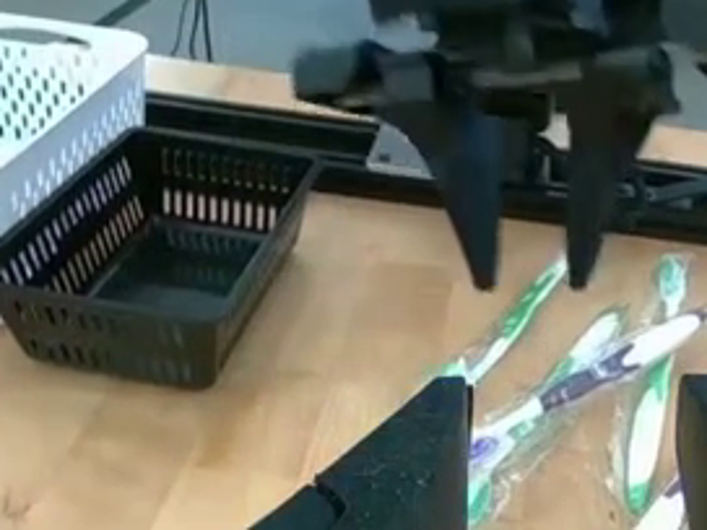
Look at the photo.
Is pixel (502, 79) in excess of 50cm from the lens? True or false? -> false
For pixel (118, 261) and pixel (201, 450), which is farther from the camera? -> pixel (118, 261)
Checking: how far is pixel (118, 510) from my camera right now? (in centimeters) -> 33.7cm
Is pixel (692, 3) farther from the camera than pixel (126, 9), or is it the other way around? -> pixel (126, 9)
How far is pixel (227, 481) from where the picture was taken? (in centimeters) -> 34.8cm
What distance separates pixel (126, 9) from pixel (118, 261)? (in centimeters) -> 293.3cm
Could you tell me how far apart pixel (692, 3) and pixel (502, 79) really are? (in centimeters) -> 7.2cm
